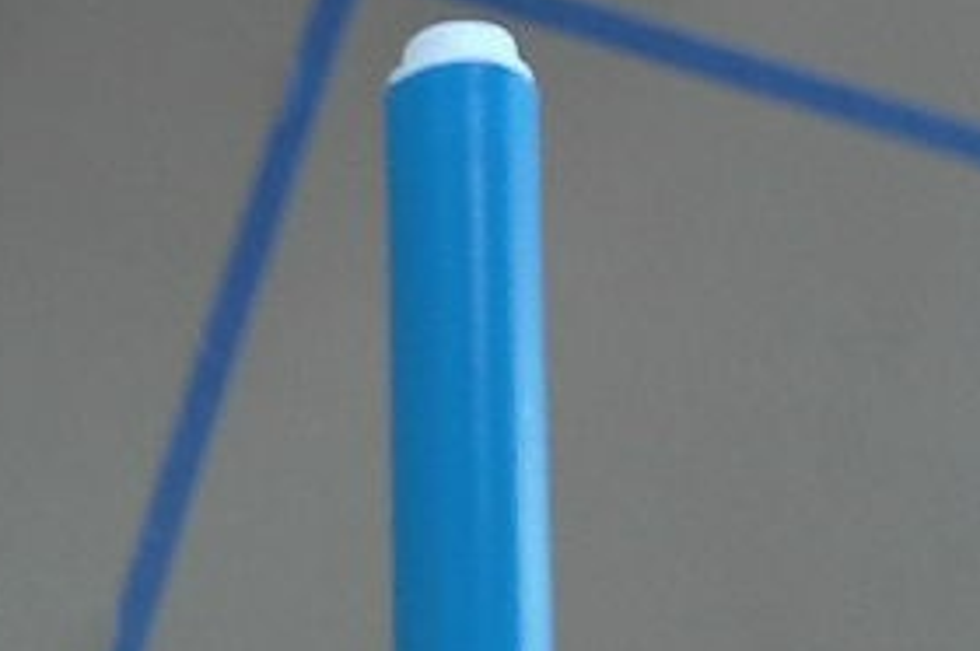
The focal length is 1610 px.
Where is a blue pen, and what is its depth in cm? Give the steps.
Position in the image: (470, 565)
Endpoints: (393, 613), (550, 607)
Size in pixels = sqrt((550 - 393)^2 + (613 - 607)^2) = 157 px
Real size ≈ 1.4 cm
Distance from the camera = focal length * real size / size in pixels = 1610 * 1.4 / 157 = 14.4 cm
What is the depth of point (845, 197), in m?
0.426
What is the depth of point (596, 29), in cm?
41.2
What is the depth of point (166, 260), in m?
0.408
